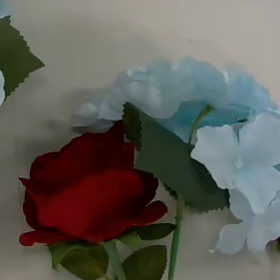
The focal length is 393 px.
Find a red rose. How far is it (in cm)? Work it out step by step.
Pixel: (90, 195)
Endpoints: (64, 147), (100, 242)
Size in pixels = √((100 − 64)² + (242 − 147)²) = 102 px
Real size ≈ 5.9 cm
Depth = focal length × real size / size in pixels = 393 × 5.9 / 102 = 22.7 cm
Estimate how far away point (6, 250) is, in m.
0.255
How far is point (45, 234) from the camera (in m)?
0.230
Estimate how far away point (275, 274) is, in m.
0.367
